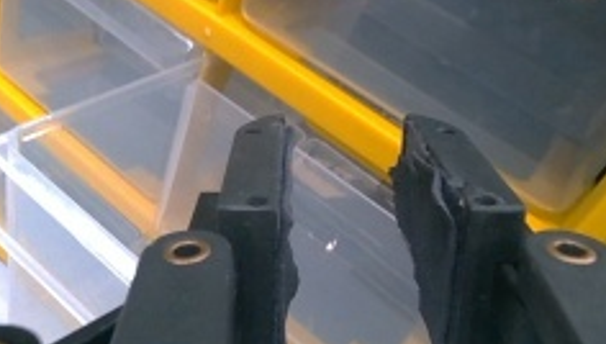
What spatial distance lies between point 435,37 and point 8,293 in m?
0.281

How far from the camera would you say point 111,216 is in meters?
0.240

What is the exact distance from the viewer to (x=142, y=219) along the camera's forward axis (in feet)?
0.767

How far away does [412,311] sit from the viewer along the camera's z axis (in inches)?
7.18

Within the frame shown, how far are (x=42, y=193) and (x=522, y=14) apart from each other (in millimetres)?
119

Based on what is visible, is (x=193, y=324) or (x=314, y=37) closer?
(x=193, y=324)

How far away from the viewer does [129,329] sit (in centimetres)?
6.0

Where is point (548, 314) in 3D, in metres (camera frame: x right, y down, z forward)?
(0.028, 0.016, 0.064)

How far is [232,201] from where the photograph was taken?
3.23 inches

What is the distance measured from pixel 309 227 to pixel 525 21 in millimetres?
95

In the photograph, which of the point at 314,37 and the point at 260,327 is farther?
the point at 314,37

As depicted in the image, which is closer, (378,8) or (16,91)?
(378,8)

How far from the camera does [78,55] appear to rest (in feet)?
0.739

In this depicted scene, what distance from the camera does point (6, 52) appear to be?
0.830 feet

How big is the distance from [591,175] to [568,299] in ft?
0.291

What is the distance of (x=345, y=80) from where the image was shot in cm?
16.5

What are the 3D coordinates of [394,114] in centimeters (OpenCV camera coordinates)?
(2.6, -1.7, 16.1)
